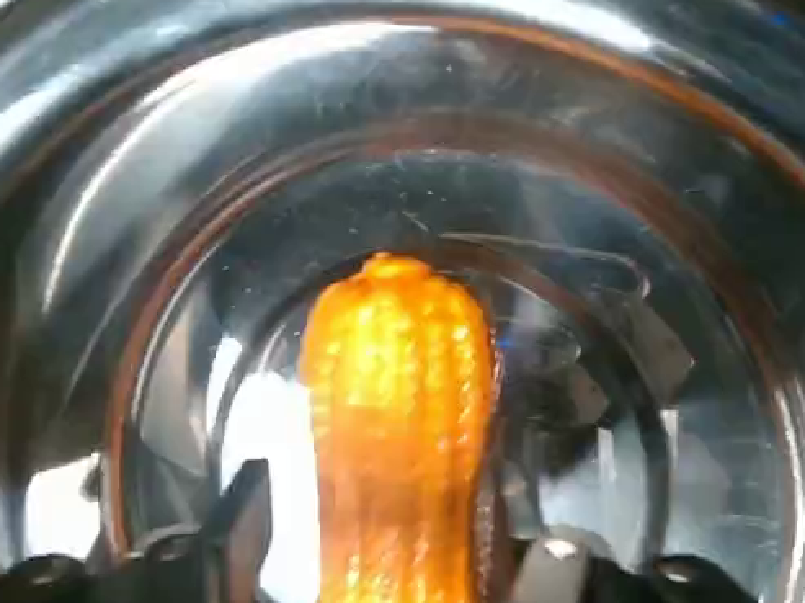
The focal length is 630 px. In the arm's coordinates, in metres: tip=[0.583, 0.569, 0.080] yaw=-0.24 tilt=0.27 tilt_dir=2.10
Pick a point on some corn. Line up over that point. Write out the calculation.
Corn: at (394, 425)
Going straight down, the gripper lands at: (418, 449)
Error right in the picture: about -0.007 m
Error up in the picture: about 0.008 m
Picture right, in the arm's axes = (cos(yaw), sin(yaw)) = (cos(-0.24), sin(-0.24)) = (0.971, -0.238)
Picture up, in the arm's axes = (-sin(yaw), cos(yaw)) = (0.238, 0.971)
Move = error right * picture right + error up * picture up = -0.007 * (0.971, -0.238) + 0.008 * (0.238, 0.971) = (-0.005, 0.009) m
Target = tip + move = (0.583, 0.569) + (-0.005, 0.009) = (0.578, 0.578) m
Distance to move = sqrt((-0.005)^2 + 0.009^2) = 0.010 m
Already lined up (within 0.02 m)? 0.010 < 0.02, so yes
